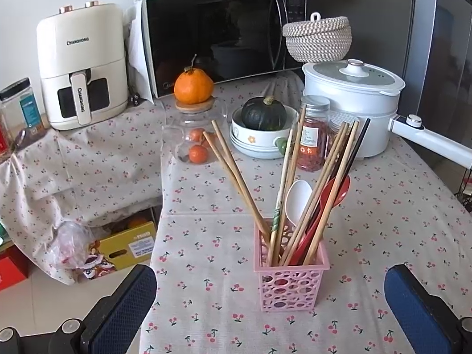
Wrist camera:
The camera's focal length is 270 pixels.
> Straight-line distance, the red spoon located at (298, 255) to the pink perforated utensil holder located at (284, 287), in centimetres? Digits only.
4.2
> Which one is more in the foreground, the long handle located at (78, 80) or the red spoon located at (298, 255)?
red spoon
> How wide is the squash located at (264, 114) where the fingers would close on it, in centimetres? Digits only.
9.7
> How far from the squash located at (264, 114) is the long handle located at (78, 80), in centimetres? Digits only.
41.6
